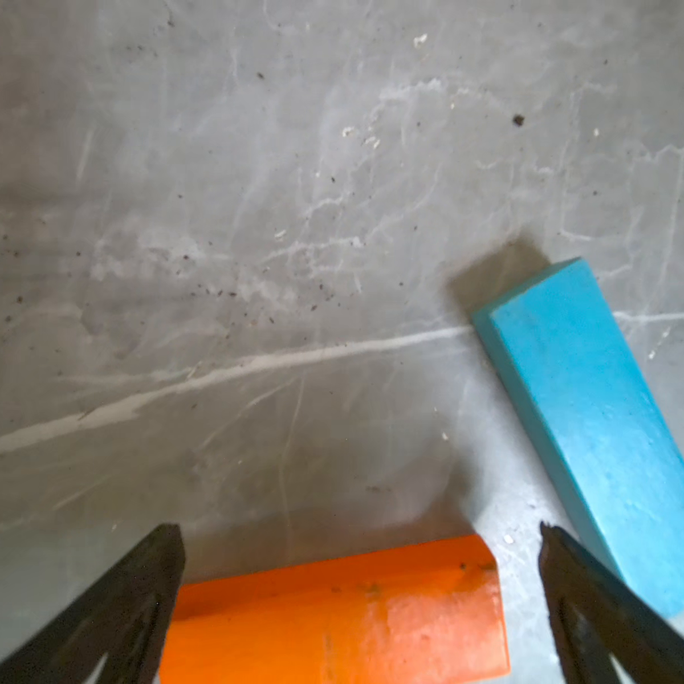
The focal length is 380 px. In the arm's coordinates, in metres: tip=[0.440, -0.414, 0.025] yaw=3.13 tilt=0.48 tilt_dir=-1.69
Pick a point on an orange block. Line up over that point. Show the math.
Orange block: pixel (334, 610)
Going straight down, the gripper lands at: (350, 519)
Offset right in the picture ~ -0.005 m
Offset up in the picture ~ -0.016 m
Picture right, in the arm's axes = (cos(yaw), sin(yaw)) = (cos(3.13), sin(3.13)) = (-1.000, 0.012)
Picture up, in the arm's axes = (-sin(yaw), cos(yaw)) = (-0.012, -1.000)
Move = offset right * picture right + offset up * picture up = -0.005 * (-1.000, 0.012) + (-0.016) * (-0.012, -1.000) = (0.005, 0.016) m
Goal = tip + move = (0.440, -0.414) + (0.005, 0.016) = (0.445, -0.398) m
Length of the move = sqrt(0.005**2 + 0.016**2) = 0.017 m
Lined up before moving (within 0.02 m)? 0.017 < 0.02, so yes
